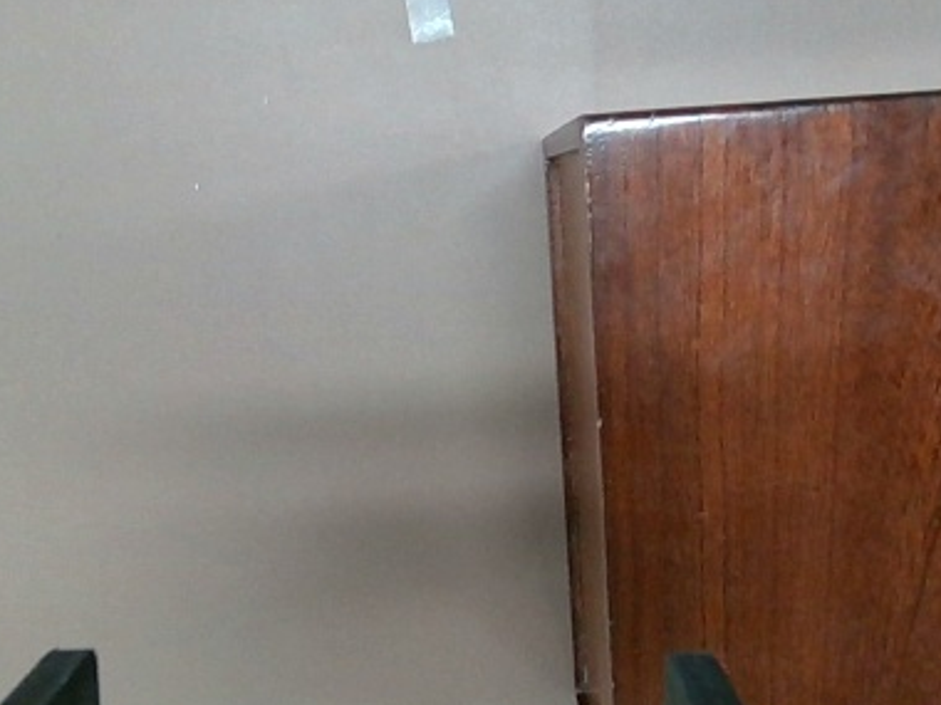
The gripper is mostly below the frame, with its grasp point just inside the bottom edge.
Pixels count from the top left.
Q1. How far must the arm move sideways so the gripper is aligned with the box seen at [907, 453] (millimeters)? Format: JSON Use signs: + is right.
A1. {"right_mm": 183}

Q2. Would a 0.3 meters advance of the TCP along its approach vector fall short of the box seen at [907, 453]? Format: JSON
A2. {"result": false}

